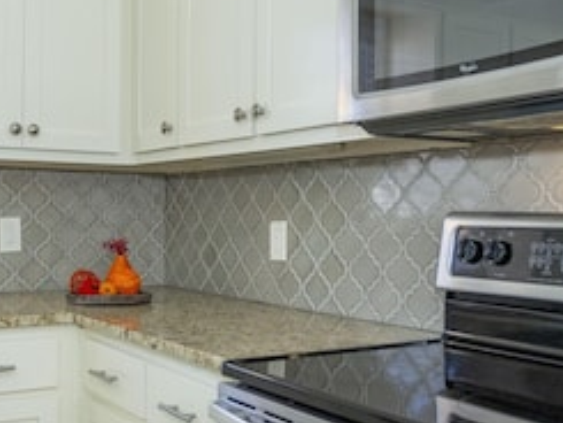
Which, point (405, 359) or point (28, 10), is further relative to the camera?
point (28, 10)

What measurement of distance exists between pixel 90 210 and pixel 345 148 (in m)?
1.22

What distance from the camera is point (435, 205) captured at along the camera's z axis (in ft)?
6.22

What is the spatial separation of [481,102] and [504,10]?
5.9 inches

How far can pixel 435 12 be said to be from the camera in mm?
1466

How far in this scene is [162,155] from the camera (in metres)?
2.44

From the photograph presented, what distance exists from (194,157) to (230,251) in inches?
17.2

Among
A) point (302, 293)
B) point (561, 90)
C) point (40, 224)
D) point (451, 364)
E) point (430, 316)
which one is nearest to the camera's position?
point (561, 90)

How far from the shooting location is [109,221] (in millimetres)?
2853

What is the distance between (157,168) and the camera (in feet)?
9.06

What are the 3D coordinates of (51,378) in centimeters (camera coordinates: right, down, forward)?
(-64, 47, 214)

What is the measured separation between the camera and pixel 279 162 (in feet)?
7.72

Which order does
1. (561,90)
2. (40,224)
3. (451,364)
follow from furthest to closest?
(40,224) > (451,364) > (561,90)

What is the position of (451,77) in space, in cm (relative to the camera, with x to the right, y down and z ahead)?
(29, -23, 143)

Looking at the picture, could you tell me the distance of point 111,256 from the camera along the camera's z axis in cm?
285

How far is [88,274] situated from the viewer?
7.89 ft

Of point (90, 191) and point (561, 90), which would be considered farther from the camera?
point (90, 191)

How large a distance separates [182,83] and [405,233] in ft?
2.65

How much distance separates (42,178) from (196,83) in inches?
31.7

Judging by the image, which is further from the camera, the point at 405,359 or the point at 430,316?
the point at 430,316

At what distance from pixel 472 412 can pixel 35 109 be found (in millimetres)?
1769

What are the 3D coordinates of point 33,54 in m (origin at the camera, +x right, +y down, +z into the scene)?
(-0.79, -0.50, 2.44)

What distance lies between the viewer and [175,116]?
2.35 metres
